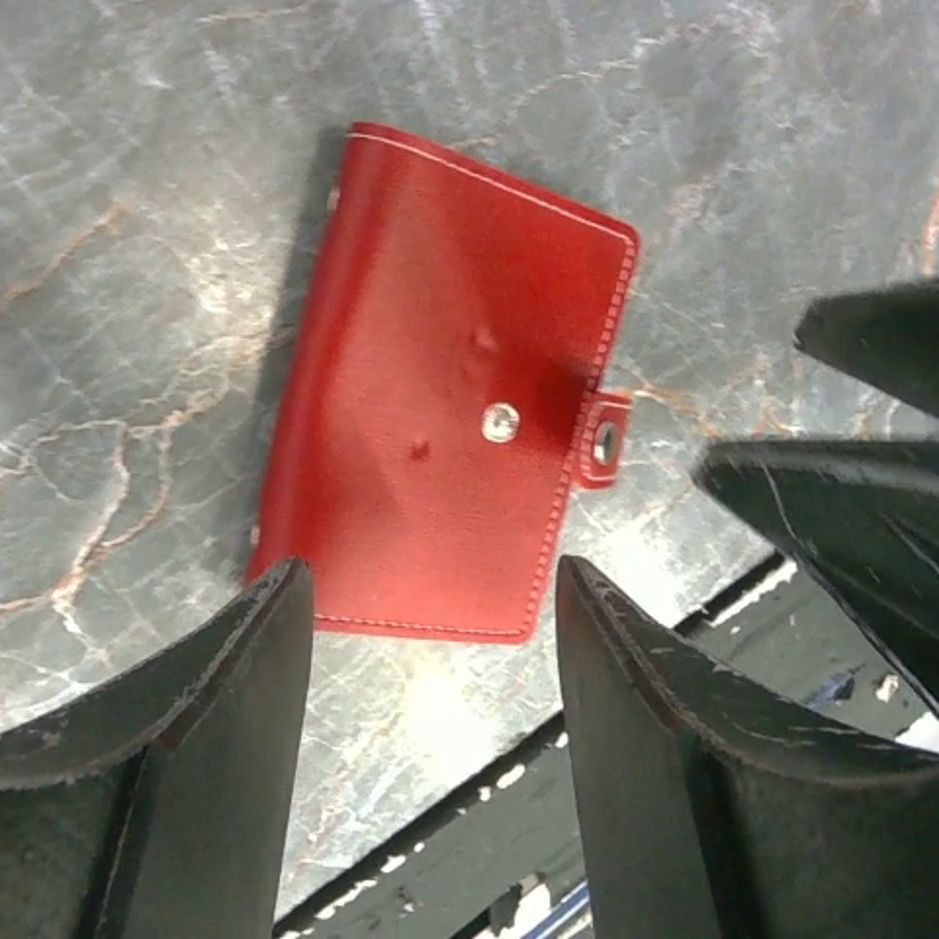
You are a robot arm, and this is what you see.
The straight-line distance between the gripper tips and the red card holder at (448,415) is 4.9 cm.
